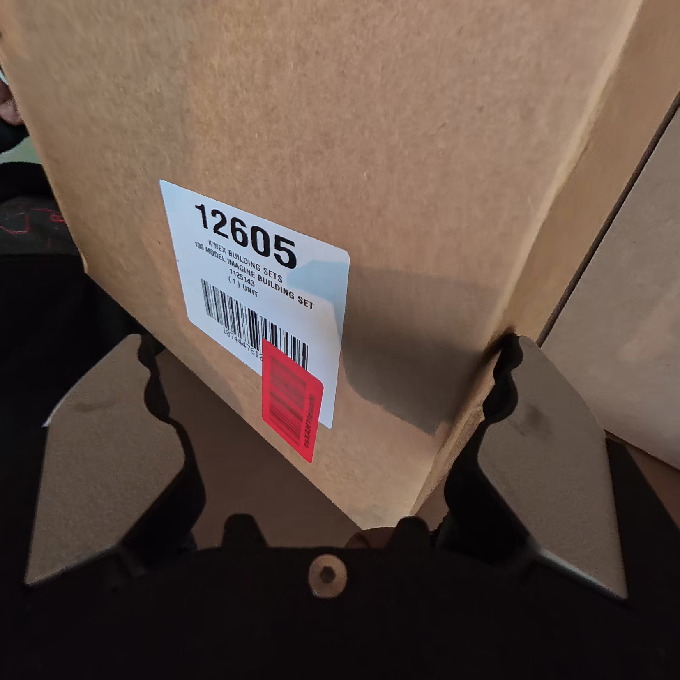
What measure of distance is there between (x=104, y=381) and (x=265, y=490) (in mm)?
240

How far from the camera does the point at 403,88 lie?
0.302 ft

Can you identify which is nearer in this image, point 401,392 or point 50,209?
point 401,392

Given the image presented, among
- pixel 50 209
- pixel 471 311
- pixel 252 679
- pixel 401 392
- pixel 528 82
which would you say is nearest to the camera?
pixel 252 679

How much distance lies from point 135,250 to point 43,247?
0.653 ft

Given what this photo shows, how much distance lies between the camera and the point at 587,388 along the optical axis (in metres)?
0.295

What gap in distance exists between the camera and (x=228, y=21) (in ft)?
0.385

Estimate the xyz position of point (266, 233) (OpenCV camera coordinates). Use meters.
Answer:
(-0.034, -0.049, 0.153)

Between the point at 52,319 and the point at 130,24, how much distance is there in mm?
340

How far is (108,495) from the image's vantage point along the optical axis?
0.062 m

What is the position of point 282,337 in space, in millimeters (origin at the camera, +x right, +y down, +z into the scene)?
(-32, -1, 182)

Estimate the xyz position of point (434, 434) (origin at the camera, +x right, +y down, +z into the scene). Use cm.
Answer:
(4.0, 4.0, 14.1)

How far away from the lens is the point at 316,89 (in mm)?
108

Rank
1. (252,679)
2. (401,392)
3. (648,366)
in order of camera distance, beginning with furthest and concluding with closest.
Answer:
(648,366) > (401,392) > (252,679)

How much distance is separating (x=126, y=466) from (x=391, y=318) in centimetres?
9.6

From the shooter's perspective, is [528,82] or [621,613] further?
[528,82]

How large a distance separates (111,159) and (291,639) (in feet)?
0.922

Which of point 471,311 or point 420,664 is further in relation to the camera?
point 471,311

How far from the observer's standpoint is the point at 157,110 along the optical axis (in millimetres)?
165

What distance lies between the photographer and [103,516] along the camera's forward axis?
0.191 ft

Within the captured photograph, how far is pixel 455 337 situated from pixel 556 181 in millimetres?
52

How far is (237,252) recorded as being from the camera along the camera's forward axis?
175mm

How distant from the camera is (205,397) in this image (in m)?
0.363
